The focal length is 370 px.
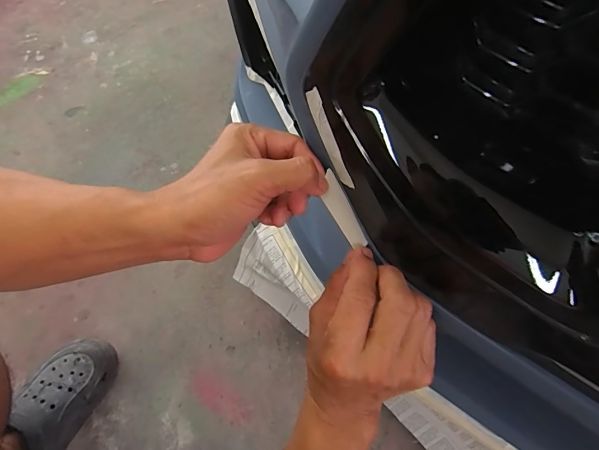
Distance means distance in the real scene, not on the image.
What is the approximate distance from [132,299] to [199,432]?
10.60 inches

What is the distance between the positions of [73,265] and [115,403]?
0.45 m

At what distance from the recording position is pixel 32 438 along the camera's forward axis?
1.642 feet

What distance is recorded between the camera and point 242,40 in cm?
56.5

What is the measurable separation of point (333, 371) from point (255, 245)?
34.4cm

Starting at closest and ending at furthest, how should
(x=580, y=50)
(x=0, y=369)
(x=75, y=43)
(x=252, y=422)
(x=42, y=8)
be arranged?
(x=580, y=50), (x=0, y=369), (x=252, y=422), (x=75, y=43), (x=42, y=8)

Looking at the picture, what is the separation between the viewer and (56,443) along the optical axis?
0.53m

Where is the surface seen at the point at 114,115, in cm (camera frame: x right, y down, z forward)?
(-47.9, -28.2, 94.3)

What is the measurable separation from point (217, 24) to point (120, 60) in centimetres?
29.9

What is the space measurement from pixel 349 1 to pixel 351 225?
0.15 meters

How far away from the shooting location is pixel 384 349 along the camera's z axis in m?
0.23

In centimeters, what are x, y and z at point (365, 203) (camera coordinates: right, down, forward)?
(5.0, -1.6, 27.7)

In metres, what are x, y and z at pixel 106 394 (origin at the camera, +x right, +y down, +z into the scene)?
(-0.324, 0.286, 0.602)

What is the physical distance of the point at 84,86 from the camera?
0.98m

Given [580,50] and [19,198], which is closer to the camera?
[580,50]

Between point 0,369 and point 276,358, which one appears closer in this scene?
point 0,369

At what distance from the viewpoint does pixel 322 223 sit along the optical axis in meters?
0.46

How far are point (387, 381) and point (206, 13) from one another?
1241mm

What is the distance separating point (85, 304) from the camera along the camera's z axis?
0.68 meters

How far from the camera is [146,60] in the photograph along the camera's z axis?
1.05 meters

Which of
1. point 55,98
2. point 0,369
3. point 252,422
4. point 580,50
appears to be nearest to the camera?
point 580,50

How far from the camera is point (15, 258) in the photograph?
0.24m

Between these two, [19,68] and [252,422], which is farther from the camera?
[19,68]
